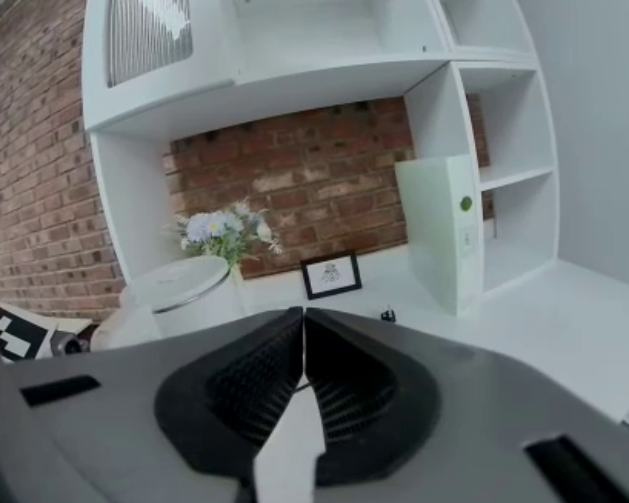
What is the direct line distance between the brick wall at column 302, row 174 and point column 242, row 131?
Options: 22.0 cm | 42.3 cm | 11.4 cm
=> 22.0 cm
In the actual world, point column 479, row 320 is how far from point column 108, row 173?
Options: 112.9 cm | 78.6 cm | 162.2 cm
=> 78.6 cm
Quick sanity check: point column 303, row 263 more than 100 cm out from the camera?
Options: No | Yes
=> No
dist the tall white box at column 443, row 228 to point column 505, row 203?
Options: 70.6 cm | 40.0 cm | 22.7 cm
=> 40.0 cm
